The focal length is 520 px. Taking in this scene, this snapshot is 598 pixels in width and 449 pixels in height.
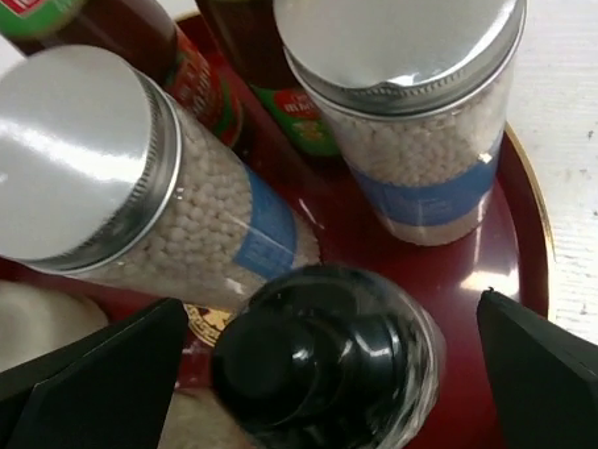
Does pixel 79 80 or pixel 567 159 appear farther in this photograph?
pixel 567 159

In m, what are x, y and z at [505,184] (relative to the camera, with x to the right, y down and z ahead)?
(0.097, -0.019, 0.237)

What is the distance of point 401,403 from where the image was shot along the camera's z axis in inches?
4.96

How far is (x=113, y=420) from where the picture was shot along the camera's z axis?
0.107 m

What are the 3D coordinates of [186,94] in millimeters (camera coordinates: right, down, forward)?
(-47, -55, 227)

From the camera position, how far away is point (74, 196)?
0.127 meters

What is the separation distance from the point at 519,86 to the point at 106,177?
21.4 cm

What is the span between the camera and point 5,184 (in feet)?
0.441

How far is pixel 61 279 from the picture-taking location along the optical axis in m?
0.307

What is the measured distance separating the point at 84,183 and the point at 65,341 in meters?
0.148

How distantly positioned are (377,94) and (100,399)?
3.33 inches

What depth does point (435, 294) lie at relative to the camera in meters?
0.241

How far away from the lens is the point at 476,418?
0.725ft

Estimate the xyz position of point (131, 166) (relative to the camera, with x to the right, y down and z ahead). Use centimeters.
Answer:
(-3.9, -1.3, 12.5)

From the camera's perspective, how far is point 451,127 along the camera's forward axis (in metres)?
0.128

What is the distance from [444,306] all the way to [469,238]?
35 mm

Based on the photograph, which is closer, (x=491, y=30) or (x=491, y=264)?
(x=491, y=30)

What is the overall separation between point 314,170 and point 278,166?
2.0 centimetres

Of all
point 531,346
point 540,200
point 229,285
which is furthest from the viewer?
point 540,200

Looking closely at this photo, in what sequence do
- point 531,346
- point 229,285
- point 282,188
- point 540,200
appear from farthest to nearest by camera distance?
point 282,188 > point 540,200 > point 229,285 > point 531,346

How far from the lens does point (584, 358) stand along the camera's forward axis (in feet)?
0.289

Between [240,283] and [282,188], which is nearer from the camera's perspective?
[240,283]

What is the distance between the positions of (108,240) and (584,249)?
0.204m
